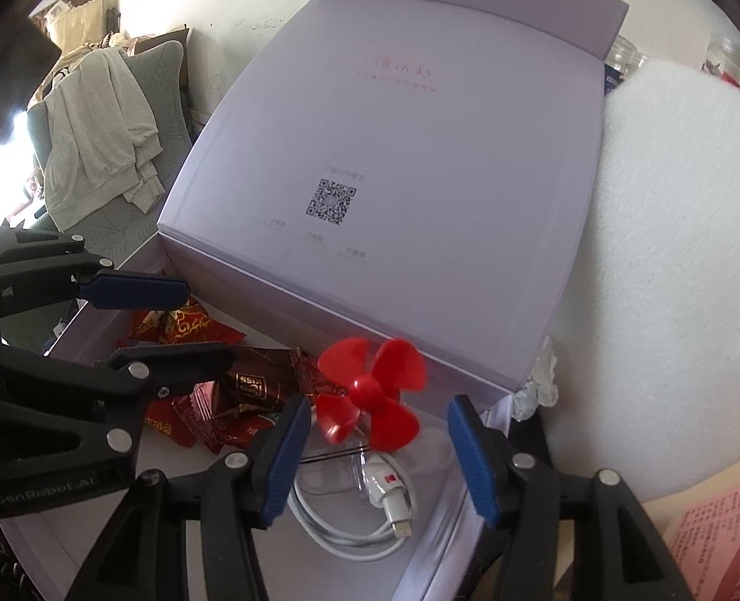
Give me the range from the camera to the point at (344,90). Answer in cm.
13.8 cm
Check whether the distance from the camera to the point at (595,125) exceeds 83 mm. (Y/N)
Y
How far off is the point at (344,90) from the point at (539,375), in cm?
18.6 cm
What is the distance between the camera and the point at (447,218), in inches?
4.9 in
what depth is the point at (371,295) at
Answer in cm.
13.0 cm
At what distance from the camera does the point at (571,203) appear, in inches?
4.5 in
